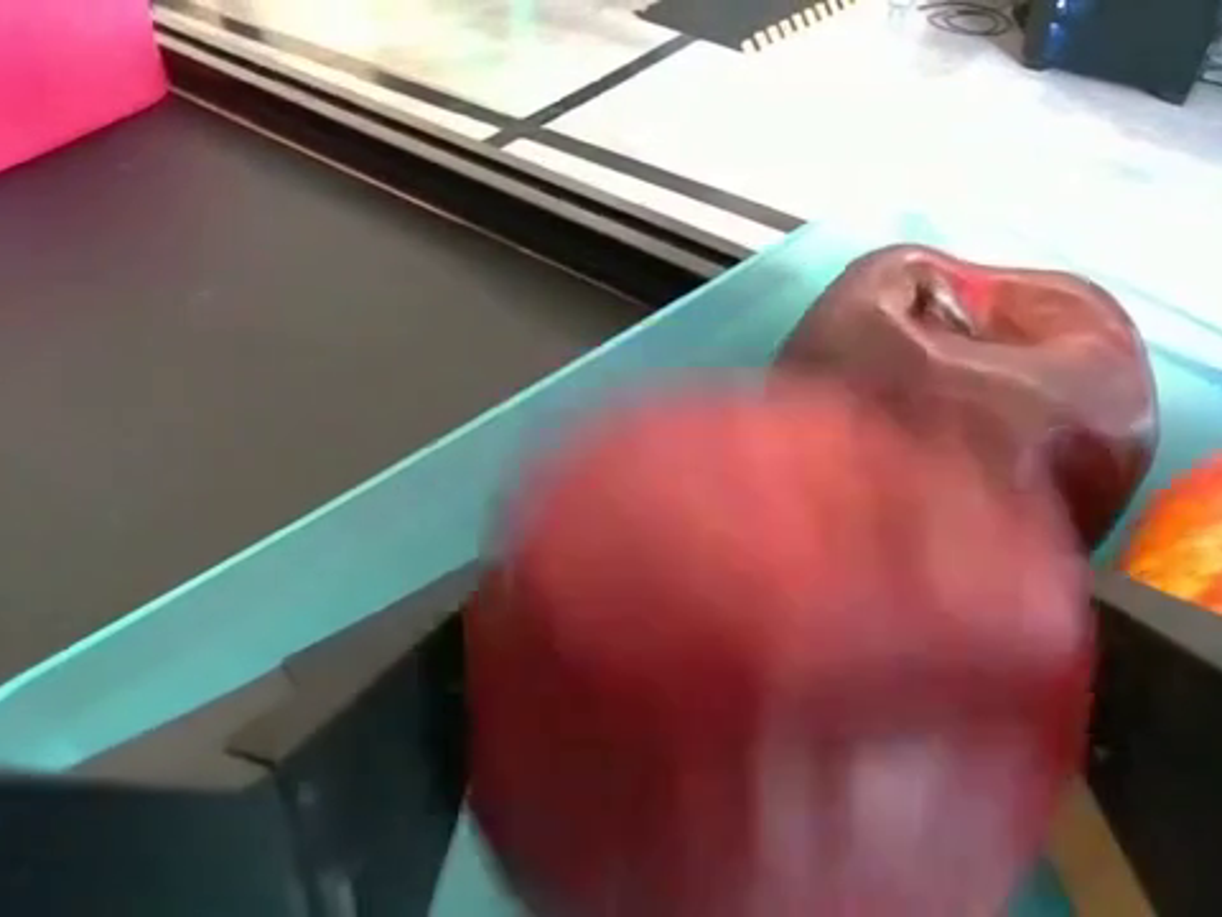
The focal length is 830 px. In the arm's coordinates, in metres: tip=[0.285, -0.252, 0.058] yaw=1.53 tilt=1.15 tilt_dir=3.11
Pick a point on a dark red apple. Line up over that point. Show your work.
Dark red apple: pixel (787, 648)
Where the gripper would land: (762, 598)
Offset right in the picture ~ -0.001 m
Offset up in the picture ~ -0.026 m
Picture right, in the arm's axes = (cos(yaw), sin(yaw)) = (cos(1.53), sin(1.53)) = (0.041, 0.999)
Picture up, in the arm's axes = (-sin(yaw), cos(yaw)) = (-0.999, 0.041)
Move = offset right * picture right + offset up * picture up = -0.001 * (0.041, 0.999) + (-0.026) * (-0.999, 0.041) = (0.026, -0.002) m
New position = tip + move = (0.285, -0.252) + (0.026, -0.002) = (0.311, -0.254) m
Length of the move = sqrt(0.026**2 + (-0.002)**2) = 0.026 m
Lined up already (within 0.02 m)? 0.026 >= 0.02, so no
